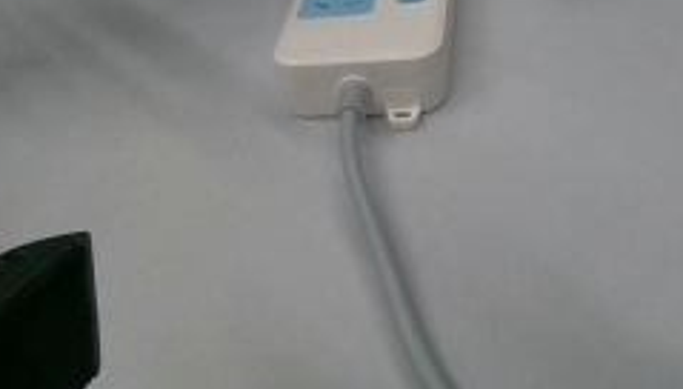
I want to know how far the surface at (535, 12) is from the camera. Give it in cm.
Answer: 29.1 centimetres.
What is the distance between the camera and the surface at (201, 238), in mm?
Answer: 234 millimetres.
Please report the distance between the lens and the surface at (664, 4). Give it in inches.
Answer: 10.8 inches.
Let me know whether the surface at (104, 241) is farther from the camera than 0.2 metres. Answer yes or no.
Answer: Yes.
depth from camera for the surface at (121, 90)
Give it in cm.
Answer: 31.5 centimetres.
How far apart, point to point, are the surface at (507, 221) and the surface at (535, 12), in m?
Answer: 0.127 metres.
